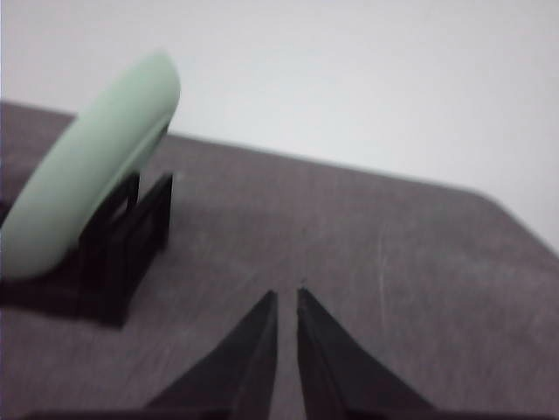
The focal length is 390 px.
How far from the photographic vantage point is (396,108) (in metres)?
0.68

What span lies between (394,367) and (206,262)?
0.622 ft

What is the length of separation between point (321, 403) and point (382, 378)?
0.051 ft

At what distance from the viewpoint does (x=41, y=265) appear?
246mm

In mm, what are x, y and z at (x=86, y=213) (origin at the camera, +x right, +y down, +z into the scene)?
(-120, 3, 238)

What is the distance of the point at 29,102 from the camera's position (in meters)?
0.69

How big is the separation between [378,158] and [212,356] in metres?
0.67

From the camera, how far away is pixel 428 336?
346 mm

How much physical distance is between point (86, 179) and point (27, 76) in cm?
59.6

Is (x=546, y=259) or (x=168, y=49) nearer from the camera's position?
(x=546, y=259)

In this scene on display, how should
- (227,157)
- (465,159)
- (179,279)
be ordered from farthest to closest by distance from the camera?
(465,159) → (227,157) → (179,279)

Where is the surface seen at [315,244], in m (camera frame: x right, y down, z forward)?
(0.033, 0.041, 0.452)

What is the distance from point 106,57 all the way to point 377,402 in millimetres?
725

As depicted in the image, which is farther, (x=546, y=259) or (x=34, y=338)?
(x=546, y=259)

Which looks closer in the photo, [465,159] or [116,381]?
[116,381]

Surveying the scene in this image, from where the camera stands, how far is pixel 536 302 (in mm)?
434

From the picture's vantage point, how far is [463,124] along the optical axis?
2.261ft

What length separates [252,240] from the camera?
1.419 feet

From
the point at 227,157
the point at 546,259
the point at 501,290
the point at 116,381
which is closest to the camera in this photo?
the point at 116,381

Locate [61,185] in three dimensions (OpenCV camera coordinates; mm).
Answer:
(-118, -12, 208)

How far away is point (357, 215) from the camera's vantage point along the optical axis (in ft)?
1.79

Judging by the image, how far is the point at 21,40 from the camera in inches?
25.35

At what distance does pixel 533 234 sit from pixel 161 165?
0.57 metres
